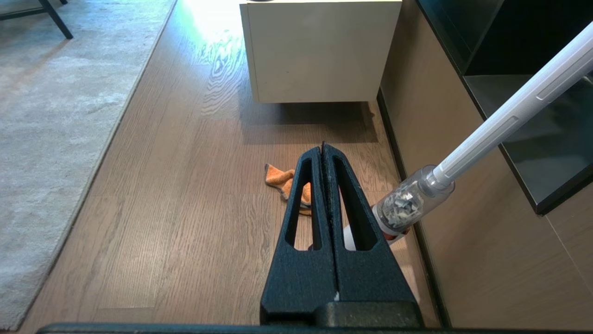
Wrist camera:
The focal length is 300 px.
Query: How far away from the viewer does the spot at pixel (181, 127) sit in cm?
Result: approx. 99.0 centimetres
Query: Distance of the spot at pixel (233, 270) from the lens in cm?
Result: approx. 70.3 centimetres
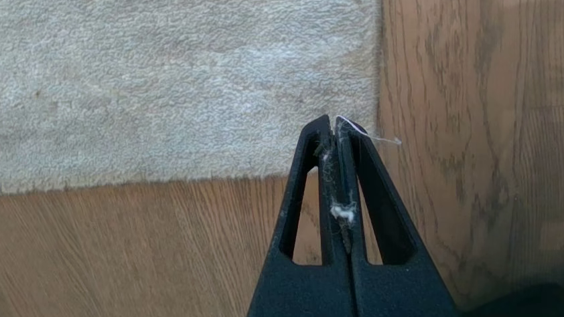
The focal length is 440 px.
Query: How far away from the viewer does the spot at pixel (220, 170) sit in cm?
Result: approx. 45.4 centimetres
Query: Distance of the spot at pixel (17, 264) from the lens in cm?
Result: approx. 56.8 centimetres
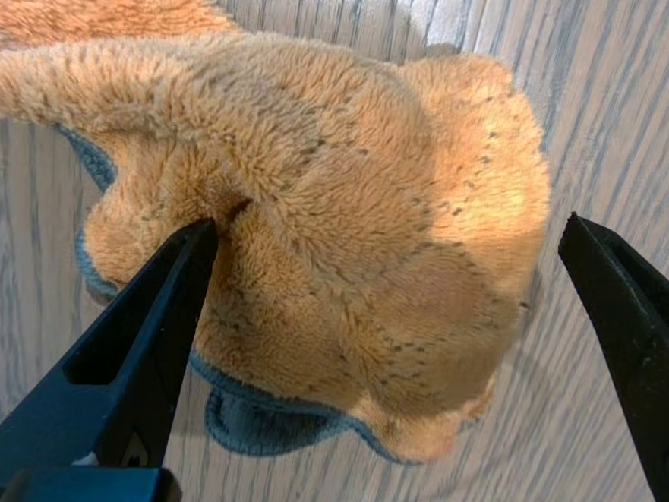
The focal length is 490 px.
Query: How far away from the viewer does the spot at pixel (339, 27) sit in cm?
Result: approx. 13.6 centimetres
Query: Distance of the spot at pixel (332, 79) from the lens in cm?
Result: approx. 10.0 centimetres
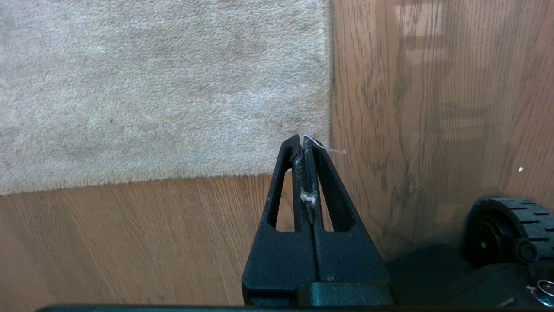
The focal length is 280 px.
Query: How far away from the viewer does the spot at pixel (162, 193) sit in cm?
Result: approx. 50.6 centimetres
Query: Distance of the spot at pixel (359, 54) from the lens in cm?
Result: approx. 39.5 centimetres
